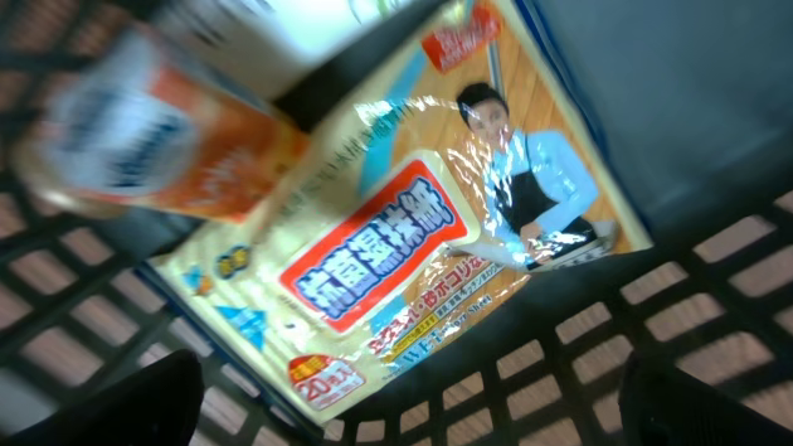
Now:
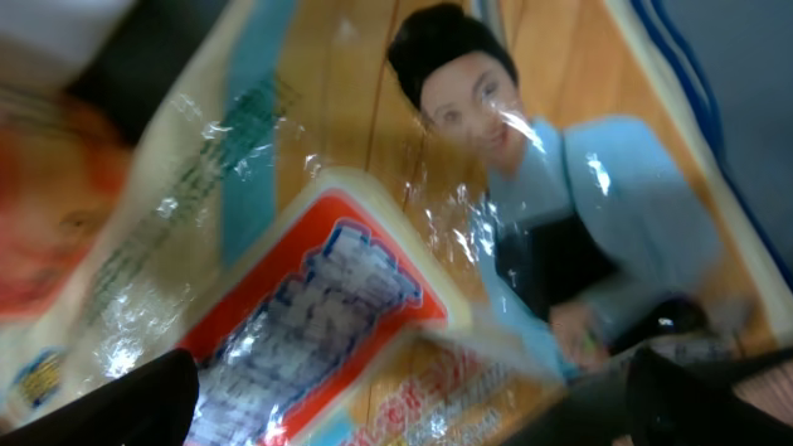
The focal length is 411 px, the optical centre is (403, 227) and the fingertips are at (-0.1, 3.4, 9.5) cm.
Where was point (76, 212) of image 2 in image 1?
[281, 165]
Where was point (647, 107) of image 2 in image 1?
[563, 127]
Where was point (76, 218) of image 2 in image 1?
[279, 169]
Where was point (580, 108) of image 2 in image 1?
[534, 126]
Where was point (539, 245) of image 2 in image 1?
[514, 186]
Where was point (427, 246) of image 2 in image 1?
[460, 193]
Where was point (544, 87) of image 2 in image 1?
[519, 117]
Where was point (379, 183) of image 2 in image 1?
[441, 158]
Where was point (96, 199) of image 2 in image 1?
[290, 159]
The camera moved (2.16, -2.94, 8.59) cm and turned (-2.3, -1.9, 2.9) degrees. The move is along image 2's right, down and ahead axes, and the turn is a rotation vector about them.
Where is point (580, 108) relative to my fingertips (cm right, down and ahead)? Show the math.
Match in image 1: (534, 126)
Lens distortion: small
With the camera's turn undone = (534, 126) rotated by (2.3, 1.9, -2.9) degrees = (545, 100)
Parallax in x = 545 - 580 = -35 px
Pixels from centre = 545 - 403 = 142 px
Depth = (focal length * move right - pixels from centre * move ahead) / parallax = (411 * 2.16 - 142 * 8.59) / (-35) = (887.76 - 1219.78) / (-35) = -332.02 / (-35) = 9.5 cm
Right of the camera = (x - centre x) * depth / focal length = (580 - 403) * 9.5 / 411 = 4.1 cm
Down from the camera = (y - centre y) * depth / focal length = (108 - 227) * 9.5 / 411 = -2.8 cm
From the fingertips = (right, down, depth) - fingertips = (4.1, -2.8, 9.5) - (-0.1, 3.4, 9.5) = (4.2, -6.2, 0.0) cm
Would the fingertips close on that exact spot? no
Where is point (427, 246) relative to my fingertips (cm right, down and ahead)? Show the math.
Match in image 1: (460, 193)
Lens distortion: small
With the camera's turn undone = (460, 193) rotated by (2.3, 1.9, -2.9) degrees = (472, 173)
Parallax in y = 173 - 246 = -73 px
Pixels from centre = 173 - 227 = -54 px
Depth = (focal length * move down - pixels from centre * move ahead) / parallax = (411 * (-2.94) - (-54) * 8.59) / (-73) = (-1208.34 - (-463.86)) / (-73) = -744.48 / (-73) = 10.2 cm
Right of the camera = (x - centre x) * depth / focal length = (427 - 403) * 10.2 / 411 = 0.6 cm
Down from the camera = (y - centre y) * depth / focal length = (246 - 227) * 10.2 / 411 = 0.5 cm
From the fingertips = (right, down, depth) - fingertips = (0.6, 0.5, 10.2) - (-0.1, 3.4, 9.5) = (0.7, -2.9, 0.7) cm
Would the fingertips close on that exact spot? no
